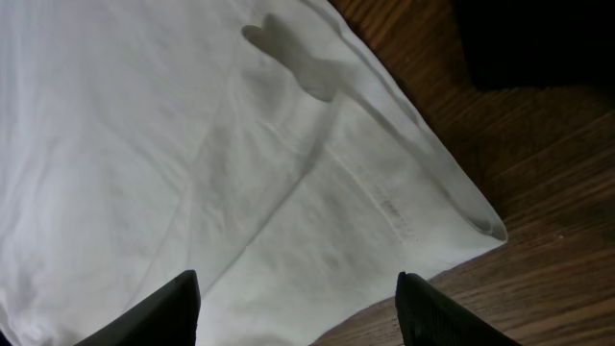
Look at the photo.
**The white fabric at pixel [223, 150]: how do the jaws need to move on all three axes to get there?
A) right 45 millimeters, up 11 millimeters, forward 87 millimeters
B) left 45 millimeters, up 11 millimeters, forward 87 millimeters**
B

